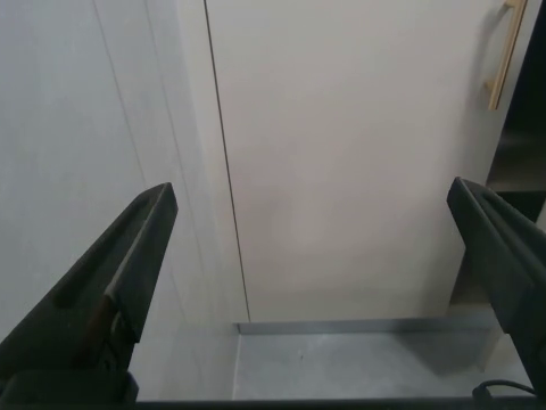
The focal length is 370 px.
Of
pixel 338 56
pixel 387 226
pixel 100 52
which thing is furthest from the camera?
pixel 387 226

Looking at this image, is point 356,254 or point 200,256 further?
point 356,254

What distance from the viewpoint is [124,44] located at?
0.27 m

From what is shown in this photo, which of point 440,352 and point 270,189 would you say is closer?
point 270,189

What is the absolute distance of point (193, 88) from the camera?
48.2 centimetres

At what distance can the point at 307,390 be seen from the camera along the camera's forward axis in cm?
72.3

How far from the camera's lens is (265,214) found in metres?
0.59

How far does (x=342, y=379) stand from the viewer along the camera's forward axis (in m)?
0.74

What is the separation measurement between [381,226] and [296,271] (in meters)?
0.17

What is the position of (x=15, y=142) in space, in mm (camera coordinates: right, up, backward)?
(-112, 27, -165)

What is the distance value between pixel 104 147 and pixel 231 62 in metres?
0.27

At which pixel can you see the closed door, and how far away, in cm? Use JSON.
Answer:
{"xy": [356, 171], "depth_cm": 54.7}

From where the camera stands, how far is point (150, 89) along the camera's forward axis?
0.32 metres

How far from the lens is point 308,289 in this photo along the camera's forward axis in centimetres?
68.2

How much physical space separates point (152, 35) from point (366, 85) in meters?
0.27

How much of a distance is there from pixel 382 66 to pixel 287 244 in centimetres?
31.1

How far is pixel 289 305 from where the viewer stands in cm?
70.4

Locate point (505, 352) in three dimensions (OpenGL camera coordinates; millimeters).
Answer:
(501, -317, -766)
